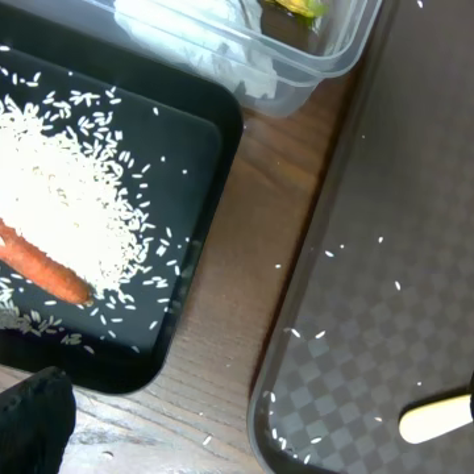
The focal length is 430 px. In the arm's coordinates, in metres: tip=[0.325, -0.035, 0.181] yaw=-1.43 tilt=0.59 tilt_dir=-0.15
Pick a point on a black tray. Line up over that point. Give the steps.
Black tray: pixel (200, 145)
Going straight down, the gripper lands at: (211, 318)
Gap right in the image ≈ -0.010 m
Gap up in the image ≈ 0.115 m
Image right, in the arm's axes = (cos(yaw), sin(yaw)) = (cos(-1.43), sin(-1.43)) = (0.140, -0.990)
Image up, in the arm's axes = (-sin(yaw), cos(yaw)) = (0.990, 0.140)
Move = gap right × image right + gap up × image up = -0.010 × (0.140, -0.990) + 0.115 × (0.990, 0.140) = (0.112, 0.026) m
Goal = tip + move = (0.325, -0.035) + (0.112, 0.026) = (0.437, -0.009) m
Length of the move = √(0.112² + 0.026²) = 0.115 m
Lined up before moving (within 0.02 m)? 0.115 ≥ 0.02, so no
